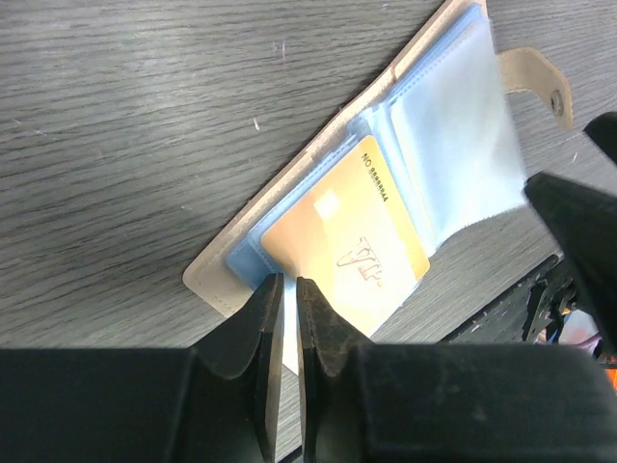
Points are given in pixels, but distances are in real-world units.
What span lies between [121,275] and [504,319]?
13.18 inches

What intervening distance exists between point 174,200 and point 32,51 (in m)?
0.05

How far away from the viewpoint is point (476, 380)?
0.03m

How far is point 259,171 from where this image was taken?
133 mm

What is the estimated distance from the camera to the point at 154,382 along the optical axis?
3.2 cm

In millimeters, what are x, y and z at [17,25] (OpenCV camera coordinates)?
(-58, -41, 81)

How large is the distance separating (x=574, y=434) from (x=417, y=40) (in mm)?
151

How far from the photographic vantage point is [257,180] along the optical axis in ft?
0.44

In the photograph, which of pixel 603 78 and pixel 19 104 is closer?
pixel 19 104

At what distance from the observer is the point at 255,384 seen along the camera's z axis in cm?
7.3

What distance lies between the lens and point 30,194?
93mm

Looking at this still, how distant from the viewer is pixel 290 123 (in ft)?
0.44

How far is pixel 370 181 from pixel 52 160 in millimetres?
105

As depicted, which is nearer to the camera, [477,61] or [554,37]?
[477,61]

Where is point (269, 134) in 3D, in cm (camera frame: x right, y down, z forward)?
(-1.2, -3.0, 13.0)

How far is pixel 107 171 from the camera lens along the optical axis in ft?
0.34

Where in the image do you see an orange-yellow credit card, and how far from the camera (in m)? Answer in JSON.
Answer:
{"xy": [339, 241], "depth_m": 0.160}

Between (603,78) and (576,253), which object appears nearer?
(576,253)
